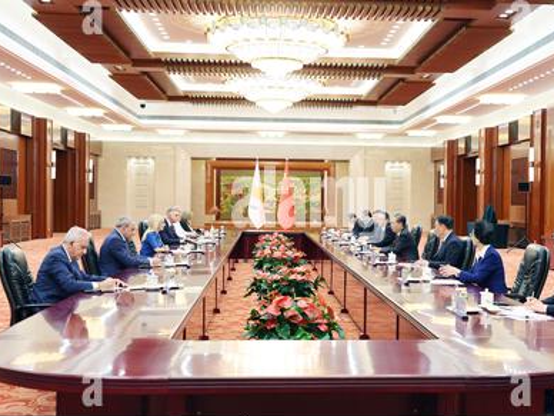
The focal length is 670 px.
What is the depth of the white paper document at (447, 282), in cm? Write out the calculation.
Edge pixels: (430, 282), (463, 283)
Real size ~ 24.0 cm
Size in pixels = sqrt((463 - 430)**2 + (283 - 282)**2) = 33 px
Distance from the camera = focal length * real size / size in pixels = 670 * 24.0 / 33 = 487.3 cm
